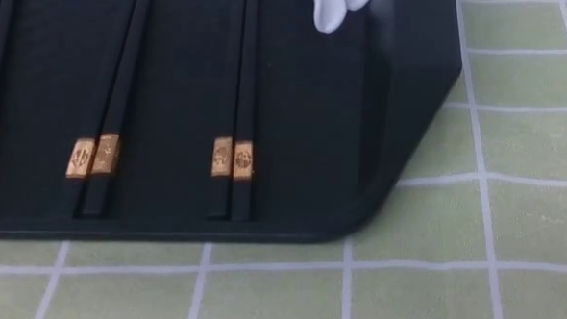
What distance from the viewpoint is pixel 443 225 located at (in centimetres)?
33.3

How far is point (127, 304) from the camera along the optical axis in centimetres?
31.9

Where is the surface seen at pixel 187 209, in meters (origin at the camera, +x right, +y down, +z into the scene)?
(-0.037, 0.019, 0.343)

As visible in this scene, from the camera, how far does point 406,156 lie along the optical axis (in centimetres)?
33.7

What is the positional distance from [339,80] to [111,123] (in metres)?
0.101

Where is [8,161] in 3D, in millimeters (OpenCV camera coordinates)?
(-112, 1, 370)

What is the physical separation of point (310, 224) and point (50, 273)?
0.097 m

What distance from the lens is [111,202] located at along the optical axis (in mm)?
350

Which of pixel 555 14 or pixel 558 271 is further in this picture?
pixel 555 14

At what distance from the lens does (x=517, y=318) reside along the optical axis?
0.984ft

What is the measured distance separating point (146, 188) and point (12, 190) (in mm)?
53

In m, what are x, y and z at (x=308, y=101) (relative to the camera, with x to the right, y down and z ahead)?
(0.011, -0.026, 0.382)

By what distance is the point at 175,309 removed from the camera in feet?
1.033

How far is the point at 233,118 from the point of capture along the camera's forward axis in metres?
0.375

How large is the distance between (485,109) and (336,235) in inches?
4.06

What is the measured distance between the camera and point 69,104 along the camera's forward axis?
1.288ft

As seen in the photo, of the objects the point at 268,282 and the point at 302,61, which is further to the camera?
the point at 302,61

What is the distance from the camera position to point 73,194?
0.352 m

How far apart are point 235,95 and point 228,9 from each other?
6.9cm

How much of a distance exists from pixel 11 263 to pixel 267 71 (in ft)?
0.451
